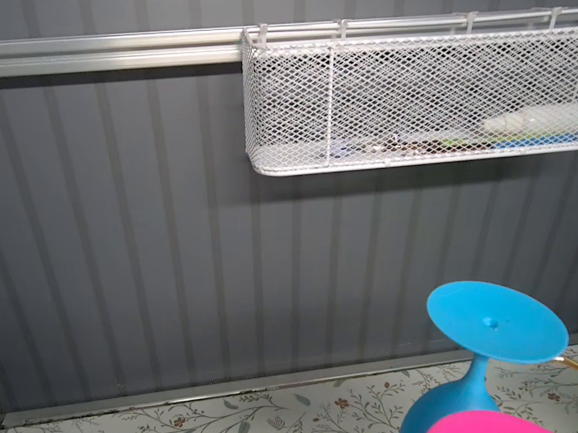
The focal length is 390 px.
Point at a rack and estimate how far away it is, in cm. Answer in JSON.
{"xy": [377, 94], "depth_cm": 37.9}
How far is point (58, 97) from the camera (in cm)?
43.9
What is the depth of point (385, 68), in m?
0.350
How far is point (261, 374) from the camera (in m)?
0.656
